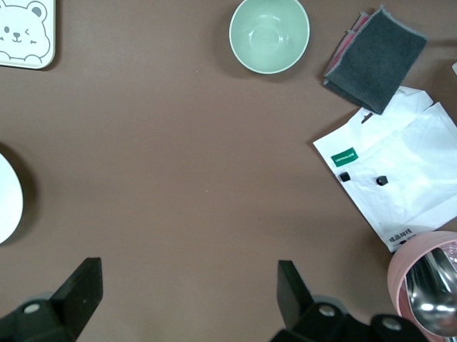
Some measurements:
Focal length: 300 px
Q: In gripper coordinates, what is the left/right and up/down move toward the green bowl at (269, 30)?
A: It's 10.8cm to the right and 23.1cm up in the gripper's frame.
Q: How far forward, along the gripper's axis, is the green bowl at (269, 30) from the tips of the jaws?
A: 35.3cm.
